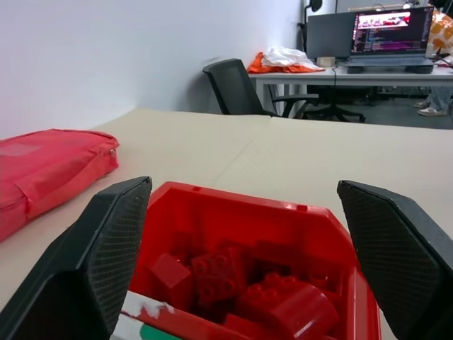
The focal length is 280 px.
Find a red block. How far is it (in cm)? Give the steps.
Position in the image: (221, 279)
Opposite edges: (196, 281), (244, 269)
Apparent size = √((244 − 196)² + (281 − 269)²) = 49 px
Actual size ≈ 3.6 cm
Depth = focal length × actual size ÷ apparent size = 280 × 3.6 ÷ 49 = 20.6 cm
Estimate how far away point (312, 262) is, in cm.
20.5
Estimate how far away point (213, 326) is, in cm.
13.6
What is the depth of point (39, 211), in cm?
34.0
